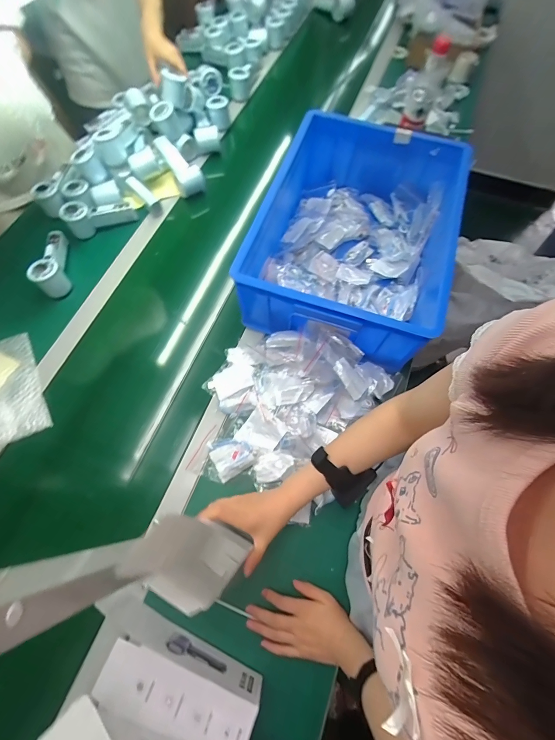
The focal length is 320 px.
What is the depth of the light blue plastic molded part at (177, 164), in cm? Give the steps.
Opposite edges: (162, 135), (195, 195)
Real span ≈ 16.4 cm
Apparent span = sqrt((195 - 162)^2 + (195 - 135)^2) = 68 px
Depth = focal length * real span / apparent span = 320 * 16.4 / 68 = 77.2 cm
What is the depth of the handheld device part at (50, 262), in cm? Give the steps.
Opposite edges: (54, 230), (54, 299)
Real span ≈ 14.9 cm
Apparent span = 299 - 230 = 69 px
Depth = focal length * real span / apparent span = 320 * 14.9 / 69 = 69.1 cm
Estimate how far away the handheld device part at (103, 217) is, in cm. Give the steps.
Opposite edges: (58, 214), (138, 219)
Real span ≈ 18.4 cm
Apparent span = sqrt((138 - 58)^2 + (219 - 214)^2) = 80 px
Depth = focal length * real span / apparent span = 320 * 18.4 / 80 = 73.6 cm
